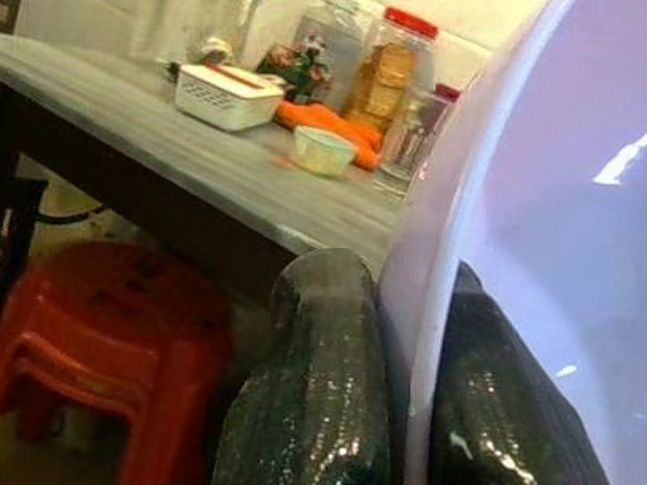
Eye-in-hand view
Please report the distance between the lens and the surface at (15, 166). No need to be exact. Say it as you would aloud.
eight hundred fifty-one millimetres
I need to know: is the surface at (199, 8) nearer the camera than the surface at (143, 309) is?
no
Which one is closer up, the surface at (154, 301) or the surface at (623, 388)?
the surface at (623, 388)
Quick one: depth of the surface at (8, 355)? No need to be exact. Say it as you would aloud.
eight hundred twenty-six millimetres
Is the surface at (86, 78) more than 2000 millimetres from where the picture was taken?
no
